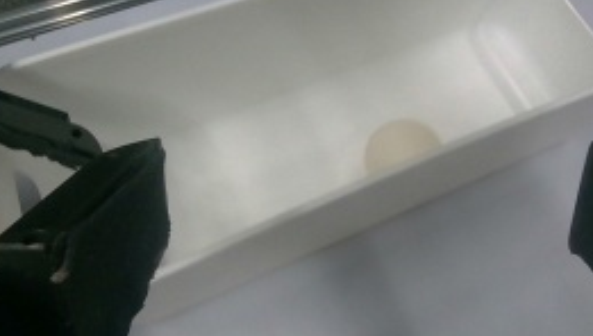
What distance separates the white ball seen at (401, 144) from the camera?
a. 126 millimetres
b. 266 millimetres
b. 266 millimetres
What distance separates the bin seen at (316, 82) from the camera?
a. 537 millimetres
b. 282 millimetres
b. 282 millimetres
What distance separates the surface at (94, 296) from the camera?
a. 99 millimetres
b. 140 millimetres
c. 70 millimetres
c. 70 millimetres
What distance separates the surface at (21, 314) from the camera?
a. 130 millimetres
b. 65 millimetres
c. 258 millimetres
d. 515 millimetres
b. 65 millimetres
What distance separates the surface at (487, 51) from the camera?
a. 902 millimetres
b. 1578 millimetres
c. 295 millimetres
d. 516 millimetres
c. 295 millimetres
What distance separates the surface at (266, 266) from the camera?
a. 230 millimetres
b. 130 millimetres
a. 230 millimetres
